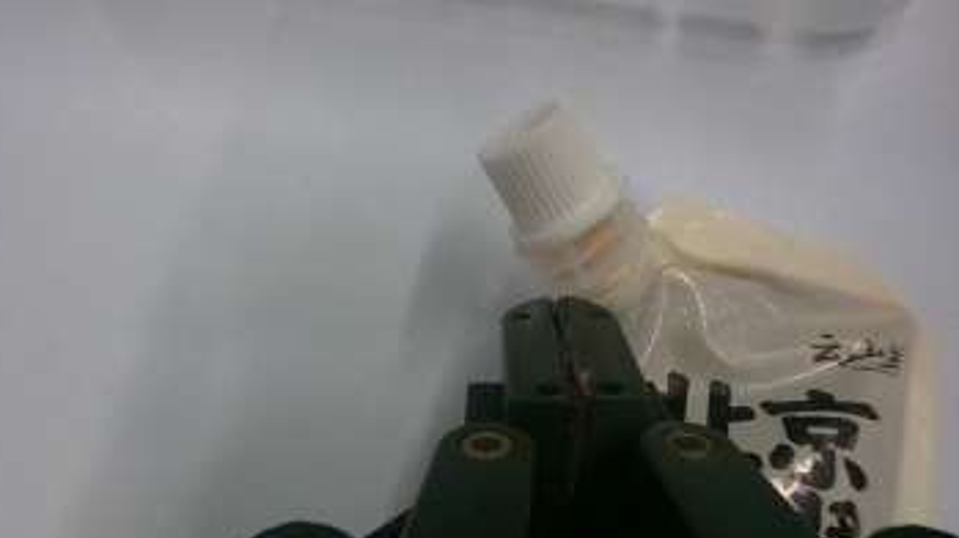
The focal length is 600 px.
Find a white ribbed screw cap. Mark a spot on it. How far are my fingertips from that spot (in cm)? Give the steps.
Where the fingertips would meet: at (548, 369), depth: about 11.4 cm
White ribbed screw cap: at (550, 177), depth: about 9.3 cm
Forward = object depth - fingertip depth = 9.3 - 11.4 = -2.1 cm
Right of the fingertips: about -0.1 cm
Down from the fingertips: about -3.1 cm
Total distance = sqrt(forward^2 + right^2 + down^2) = sqrt((-2.1)^2 + (-0.1)^2 + (-3.1)^2) = 3.7 cm
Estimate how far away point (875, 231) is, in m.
0.129
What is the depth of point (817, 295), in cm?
11.4
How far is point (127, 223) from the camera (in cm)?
13.3
